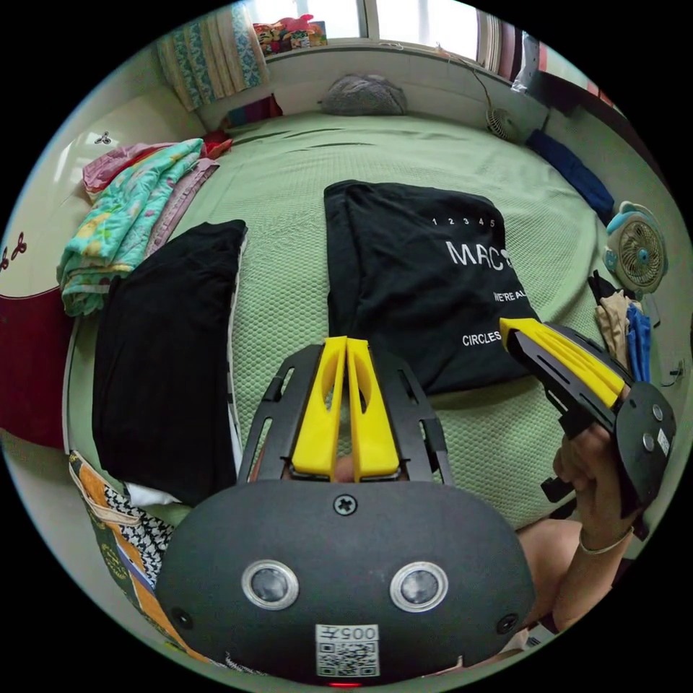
Measure pixel [237, 233] to pixel [243, 502], straight line. (in millimeters) Digits only.
=> 373
How far back from the lens is pixel [256, 260], in millimeters? Digits only.
=> 316
Checking: how far is pixel [243, 502] from my camera right now, in millimeters? Digits only.
=> 45
What's the distance from my viewpoint to pixel [315, 291], in millimeters? Digits only.
=> 288
Please report the distance between the lens and pixel [291, 181]. (in millimeters) Digits only.
=> 403
Please estimate how far pixel [233, 233] lies from pixel [291, 181]. (in millimeters) Digits only.
=> 278
I'd like the distance from the camera to pixel [434, 400]. (in millimeters) Digits only.
=> 247
Measure how far pixel [315, 291] and pixel [434, 400] are from each other. (in millimeters) Digits only.
=> 226
